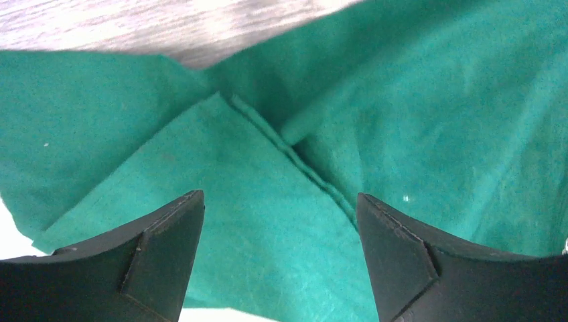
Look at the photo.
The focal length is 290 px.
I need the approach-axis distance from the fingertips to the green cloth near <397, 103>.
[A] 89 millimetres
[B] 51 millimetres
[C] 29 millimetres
B
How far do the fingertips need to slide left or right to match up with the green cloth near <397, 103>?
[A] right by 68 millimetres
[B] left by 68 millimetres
A
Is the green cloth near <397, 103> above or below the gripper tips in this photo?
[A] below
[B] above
B
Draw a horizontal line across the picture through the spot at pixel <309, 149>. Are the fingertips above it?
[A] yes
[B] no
B
